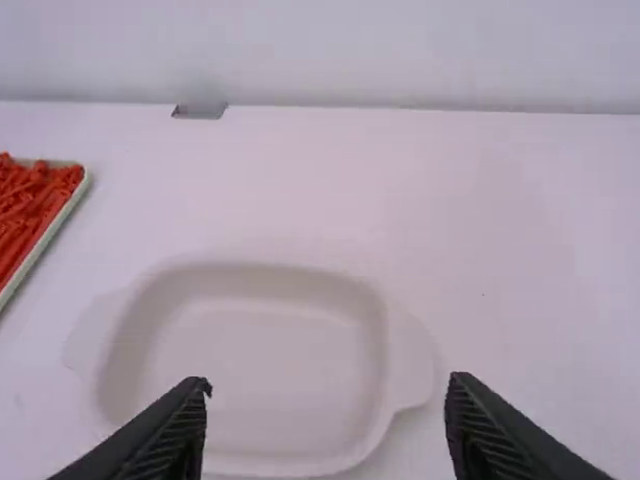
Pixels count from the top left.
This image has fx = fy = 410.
1. From where this photo was taken, how far away is the surface at (x=364, y=138), in centimeters? Digits only.
46.6
2. How far into the scene is the dish near (x=253, y=338), counting from the camera, in centimeters? Digits only.
30.9
3. The surface at (x=274, y=292) or the surface at (x=316, y=161): which one is farther away from the camera?
surface at (x=316, y=161)
4. Report the depth value at the surface at (x=475, y=193). [centimeters] Digits only.
40.0
5. what's the real distance the surface at (x=364, y=138) to the dish near (x=253, y=338)
[centimeters] Digits only.
26.6
6. Determine whether the surface at (x=124, y=42) is positioned at a distance of less than 22 cm from the camera.
No.
7. nearer the camera? the surface at (x=45, y=291) or the surface at (x=208, y=164)
surface at (x=45, y=291)
8. Q: distance between the surface at (x=475, y=193) and the surface at (x=208, y=164), in centimeters? Digits only.
28.1
